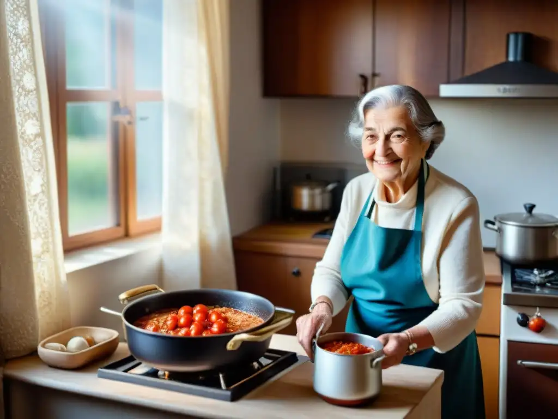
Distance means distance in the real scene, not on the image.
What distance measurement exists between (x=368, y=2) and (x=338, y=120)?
25.4 inches

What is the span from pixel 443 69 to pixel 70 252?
1.74 m

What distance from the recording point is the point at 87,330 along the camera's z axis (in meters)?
2.07

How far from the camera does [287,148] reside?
12.3 feet

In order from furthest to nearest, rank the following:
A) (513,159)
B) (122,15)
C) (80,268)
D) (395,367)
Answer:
1. (513,159)
2. (122,15)
3. (80,268)
4. (395,367)

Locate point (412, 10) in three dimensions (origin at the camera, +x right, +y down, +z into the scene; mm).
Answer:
(586, -869, 3109)

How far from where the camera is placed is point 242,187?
3.35 m

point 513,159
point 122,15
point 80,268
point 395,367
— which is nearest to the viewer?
point 395,367

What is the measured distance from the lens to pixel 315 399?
161cm

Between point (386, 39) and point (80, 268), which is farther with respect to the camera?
point (386, 39)

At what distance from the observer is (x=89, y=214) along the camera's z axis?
8.64ft

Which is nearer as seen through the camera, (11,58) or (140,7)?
(11,58)

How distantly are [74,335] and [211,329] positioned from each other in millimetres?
607

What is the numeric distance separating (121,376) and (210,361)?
270 mm

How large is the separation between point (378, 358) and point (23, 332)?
39.4 inches

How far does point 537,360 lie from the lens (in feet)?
8.32

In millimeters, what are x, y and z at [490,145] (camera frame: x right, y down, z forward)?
(992, -298, 3336)

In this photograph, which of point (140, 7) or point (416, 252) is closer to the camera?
point (416, 252)

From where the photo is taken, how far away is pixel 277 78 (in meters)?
3.41

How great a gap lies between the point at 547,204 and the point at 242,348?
2.16 meters

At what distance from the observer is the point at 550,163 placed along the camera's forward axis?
10.7ft

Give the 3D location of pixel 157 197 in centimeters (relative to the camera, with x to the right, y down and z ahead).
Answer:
(-51, -5, 298)

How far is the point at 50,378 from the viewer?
5.89 feet
